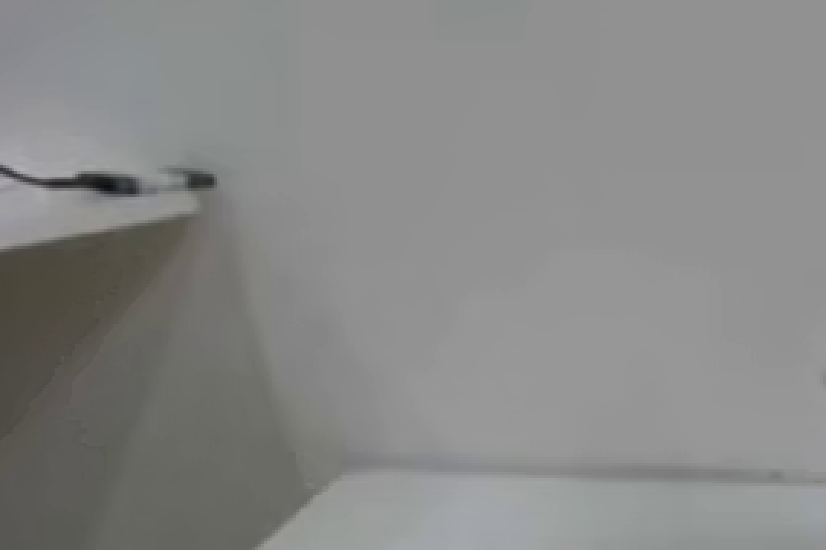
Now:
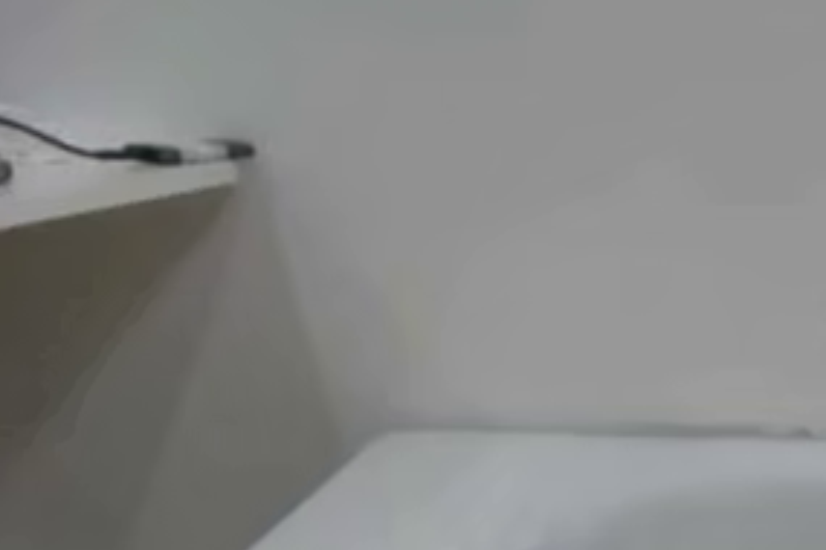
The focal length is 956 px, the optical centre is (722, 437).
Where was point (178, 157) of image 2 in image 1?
[135, 187]
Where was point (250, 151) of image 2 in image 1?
[212, 182]
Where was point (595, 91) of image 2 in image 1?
[569, 127]
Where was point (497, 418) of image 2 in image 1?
[464, 457]
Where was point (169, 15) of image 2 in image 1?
[131, 42]
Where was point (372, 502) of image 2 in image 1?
[331, 546]
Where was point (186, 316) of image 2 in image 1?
[143, 350]
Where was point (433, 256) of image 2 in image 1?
[400, 291]
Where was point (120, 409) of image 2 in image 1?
[71, 444]
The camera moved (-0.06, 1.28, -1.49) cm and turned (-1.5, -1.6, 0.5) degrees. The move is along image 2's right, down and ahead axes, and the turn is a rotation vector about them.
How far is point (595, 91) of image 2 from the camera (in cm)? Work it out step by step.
Same point in image 1: (569, 127)
Lens distortion: small
Without the rotation = (569, 127) rotated by (1.5, 1.6, -0.5) degrees = (592, 102)
Parallax in y = 102 - 91 = 11 px
Pixels from centre = 102 - 437 = -335 px
Depth = (focal length * move down - pixels from centre * move ahead) / parallax = (956 * 1.28 - (-335) * (-1.49)) / 11 = (1223.68 - 499.15) / 11 = 724.53 / 11 = 65.9 cm
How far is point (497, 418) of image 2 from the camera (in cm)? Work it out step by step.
Same point in image 1: (464, 457)
Lens distortion: small
Without the rotation = (464, 457) rotated by (1.5, 1.6, -0.5) degrees = (493, 434)
Parallax in y = 434 - 418 = 16 px
Pixels from centre = 434 - 437 = -3 px
Depth = (focal length * move down - pixels from centre * move ahead) / parallax = (956 * 1.28 - (-3) * (-1.49)) / 16 = (1223.68 - 4.47) / 16 = 1219.21 / 16 = 76.2 cm
